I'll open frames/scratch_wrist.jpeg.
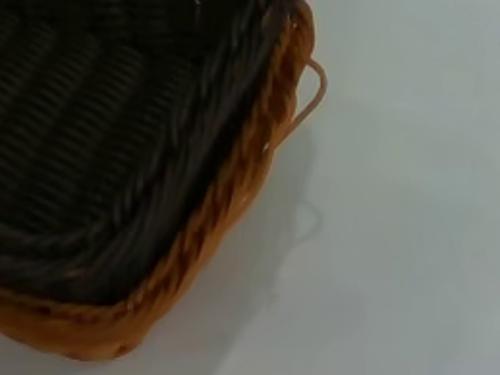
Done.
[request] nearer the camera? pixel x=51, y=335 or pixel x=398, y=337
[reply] Pixel x=51, y=335
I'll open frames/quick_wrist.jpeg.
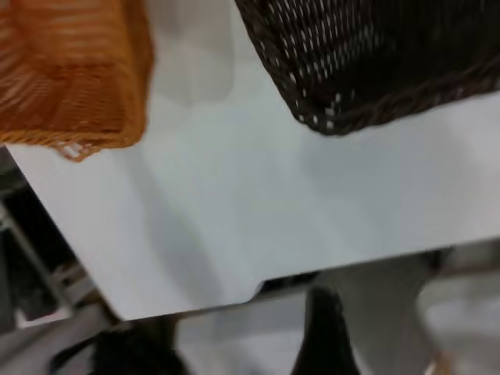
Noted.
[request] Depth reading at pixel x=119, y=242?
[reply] About 82.3 centimeters
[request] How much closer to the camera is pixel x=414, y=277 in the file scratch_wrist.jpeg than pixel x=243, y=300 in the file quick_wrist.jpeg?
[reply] 12.3 centimeters
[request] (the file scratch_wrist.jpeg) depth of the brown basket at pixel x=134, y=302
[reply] About 43.3 centimeters
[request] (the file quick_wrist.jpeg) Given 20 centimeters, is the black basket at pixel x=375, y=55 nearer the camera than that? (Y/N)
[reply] N
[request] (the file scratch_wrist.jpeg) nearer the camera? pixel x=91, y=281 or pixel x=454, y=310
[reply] Pixel x=91, y=281
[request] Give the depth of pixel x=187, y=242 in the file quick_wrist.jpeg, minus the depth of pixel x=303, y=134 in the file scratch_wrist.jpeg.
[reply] 10.8 centimeters
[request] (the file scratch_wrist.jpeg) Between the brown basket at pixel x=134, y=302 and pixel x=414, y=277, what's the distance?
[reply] About 15.0 centimeters
